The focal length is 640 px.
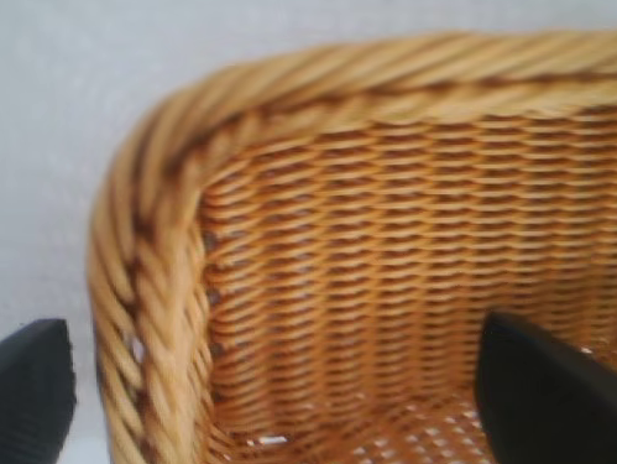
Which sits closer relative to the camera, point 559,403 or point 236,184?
point 559,403

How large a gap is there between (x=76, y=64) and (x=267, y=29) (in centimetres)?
6.2

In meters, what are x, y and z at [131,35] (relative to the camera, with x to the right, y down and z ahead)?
(-0.054, -0.060, 0.193)

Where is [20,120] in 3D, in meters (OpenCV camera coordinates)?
(-0.087, -0.034, 0.190)

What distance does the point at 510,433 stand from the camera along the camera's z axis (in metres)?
0.112

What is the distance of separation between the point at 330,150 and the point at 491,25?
81 mm

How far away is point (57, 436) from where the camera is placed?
0.114 metres

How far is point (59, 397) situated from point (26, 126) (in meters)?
0.106

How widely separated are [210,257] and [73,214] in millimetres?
48

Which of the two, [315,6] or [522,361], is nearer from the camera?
[522,361]

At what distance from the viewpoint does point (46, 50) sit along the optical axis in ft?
0.608

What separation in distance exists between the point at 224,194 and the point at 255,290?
3.6cm

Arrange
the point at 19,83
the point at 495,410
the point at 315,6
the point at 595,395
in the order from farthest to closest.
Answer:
1. the point at 315,6
2. the point at 19,83
3. the point at 495,410
4. the point at 595,395

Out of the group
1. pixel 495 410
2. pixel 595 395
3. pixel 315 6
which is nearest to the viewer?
pixel 595 395

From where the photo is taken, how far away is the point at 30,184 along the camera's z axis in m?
0.198

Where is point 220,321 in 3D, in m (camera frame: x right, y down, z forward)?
(-0.030, 0.030, 0.214)

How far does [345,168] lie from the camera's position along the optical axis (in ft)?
0.676

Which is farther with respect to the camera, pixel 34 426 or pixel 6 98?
pixel 6 98

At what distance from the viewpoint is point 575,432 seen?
9.1 cm

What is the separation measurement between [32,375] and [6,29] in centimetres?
11.9

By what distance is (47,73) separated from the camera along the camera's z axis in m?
0.188

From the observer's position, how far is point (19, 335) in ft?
0.351

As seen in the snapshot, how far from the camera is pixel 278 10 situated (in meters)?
0.207
